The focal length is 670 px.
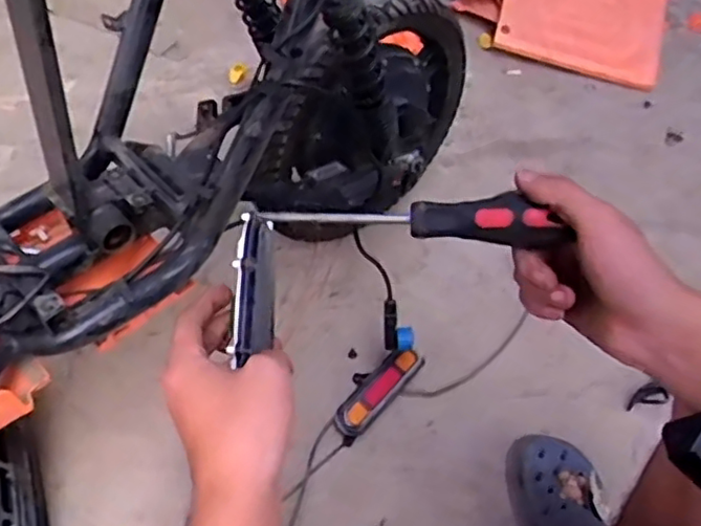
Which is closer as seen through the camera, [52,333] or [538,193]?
[538,193]

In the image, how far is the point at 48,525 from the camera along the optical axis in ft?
2.62

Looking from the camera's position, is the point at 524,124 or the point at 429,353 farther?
the point at 524,124

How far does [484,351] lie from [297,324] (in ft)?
0.90

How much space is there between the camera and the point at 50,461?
0.87m

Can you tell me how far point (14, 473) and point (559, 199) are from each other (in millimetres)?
648

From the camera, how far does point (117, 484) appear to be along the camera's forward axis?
86.0 centimetres

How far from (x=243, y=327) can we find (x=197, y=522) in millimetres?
120

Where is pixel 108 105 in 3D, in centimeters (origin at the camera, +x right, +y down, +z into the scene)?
(-27.9, -18.2, 77.0)

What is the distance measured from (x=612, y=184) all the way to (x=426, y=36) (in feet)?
1.86

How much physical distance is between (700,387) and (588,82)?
1.26 metres

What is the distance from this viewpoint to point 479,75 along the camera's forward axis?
149.2 centimetres

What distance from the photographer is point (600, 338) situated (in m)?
0.42

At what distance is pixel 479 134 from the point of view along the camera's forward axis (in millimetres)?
1307

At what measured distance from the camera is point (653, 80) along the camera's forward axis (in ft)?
5.10

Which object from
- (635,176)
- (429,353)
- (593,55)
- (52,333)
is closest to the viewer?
(52,333)

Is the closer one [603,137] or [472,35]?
[603,137]

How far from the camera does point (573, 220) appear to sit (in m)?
0.39

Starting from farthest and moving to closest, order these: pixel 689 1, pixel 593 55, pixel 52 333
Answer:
1. pixel 689 1
2. pixel 593 55
3. pixel 52 333

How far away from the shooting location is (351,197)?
0.84 metres

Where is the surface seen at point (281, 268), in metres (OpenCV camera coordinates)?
(-0.105, 0.009, 1.016)

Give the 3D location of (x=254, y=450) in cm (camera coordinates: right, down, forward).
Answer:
(-4.8, 9.3, 33.0)

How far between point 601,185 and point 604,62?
15.41 inches
